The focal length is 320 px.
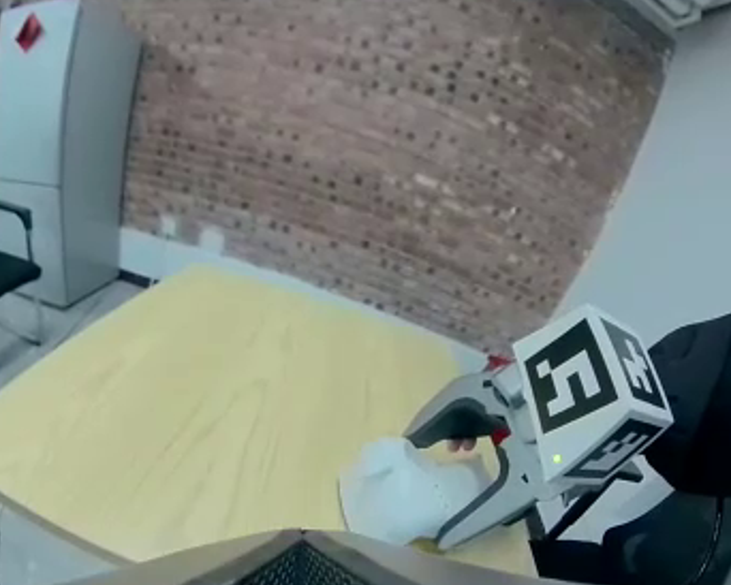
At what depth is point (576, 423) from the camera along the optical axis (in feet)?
0.486

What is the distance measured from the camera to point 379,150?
5.193 feet

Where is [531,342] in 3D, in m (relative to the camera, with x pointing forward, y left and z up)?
(0.197, -0.104, -0.027)

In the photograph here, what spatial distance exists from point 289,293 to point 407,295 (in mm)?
1230

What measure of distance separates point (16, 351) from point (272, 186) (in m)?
1.466

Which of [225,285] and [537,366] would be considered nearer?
[537,366]

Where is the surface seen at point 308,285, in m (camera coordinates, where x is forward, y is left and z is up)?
(1.809, 0.311, 0.047)

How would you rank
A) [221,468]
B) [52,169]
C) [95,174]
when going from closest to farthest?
[221,468]
[52,169]
[95,174]

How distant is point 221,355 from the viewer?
37.9 centimetres

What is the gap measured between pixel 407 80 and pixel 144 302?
1549 mm

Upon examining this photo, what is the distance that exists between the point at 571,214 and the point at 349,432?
1818 mm

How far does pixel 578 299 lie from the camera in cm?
168.6

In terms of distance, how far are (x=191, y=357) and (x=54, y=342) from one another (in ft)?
4.501

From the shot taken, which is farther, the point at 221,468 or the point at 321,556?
the point at 221,468

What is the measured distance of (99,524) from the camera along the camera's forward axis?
5.42 inches

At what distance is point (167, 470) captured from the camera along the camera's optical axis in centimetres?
20.4

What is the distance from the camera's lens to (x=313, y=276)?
1.792 meters

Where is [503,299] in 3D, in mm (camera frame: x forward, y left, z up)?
(1824, -771, -22)

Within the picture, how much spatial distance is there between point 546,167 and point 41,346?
253.7cm

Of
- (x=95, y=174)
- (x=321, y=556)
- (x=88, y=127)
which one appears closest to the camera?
(x=321, y=556)

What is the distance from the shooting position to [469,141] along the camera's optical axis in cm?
156.6

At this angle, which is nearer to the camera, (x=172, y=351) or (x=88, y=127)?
(x=172, y=351)

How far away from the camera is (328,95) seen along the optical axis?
1.491 metres
